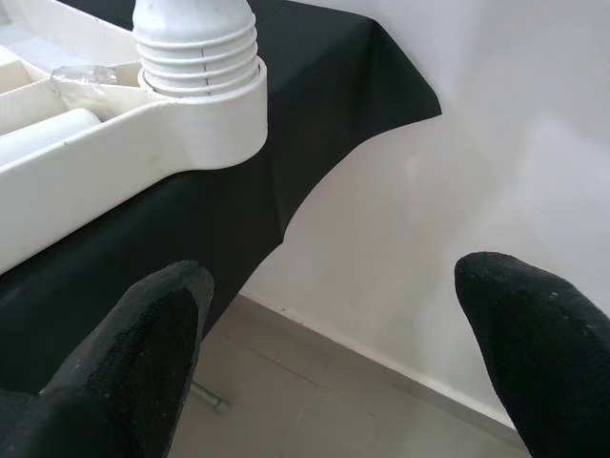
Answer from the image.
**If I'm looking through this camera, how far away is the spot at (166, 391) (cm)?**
7.2 cm

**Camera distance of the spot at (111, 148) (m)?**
0.169 m

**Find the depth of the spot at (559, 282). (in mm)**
78 mm

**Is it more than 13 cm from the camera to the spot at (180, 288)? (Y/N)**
N

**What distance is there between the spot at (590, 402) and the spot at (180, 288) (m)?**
0.076 m

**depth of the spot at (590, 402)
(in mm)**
62 mm

